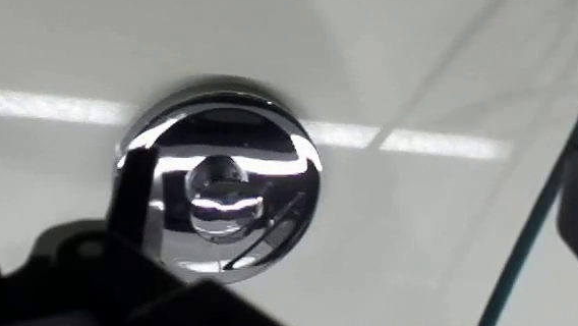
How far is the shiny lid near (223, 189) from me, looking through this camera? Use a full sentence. The range from the camera to the shiny lid near (223, 189) is 44.7 cm.
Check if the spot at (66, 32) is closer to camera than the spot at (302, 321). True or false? true
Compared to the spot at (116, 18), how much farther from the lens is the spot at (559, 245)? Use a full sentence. The spot at (559, 245) sits deeper in the scene than the spot at (116, 18), by 14.4 cm.
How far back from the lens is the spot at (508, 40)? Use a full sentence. In this image, the depth of the spot at (508, 40) is roughly 47.5 cm.
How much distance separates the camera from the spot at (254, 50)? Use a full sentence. The z-distance from the camera to the spot at (254, 50) is 43.8 cm.
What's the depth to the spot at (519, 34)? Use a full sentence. The spot at (519, 34) has a depth from the camera of 47.6 cm.
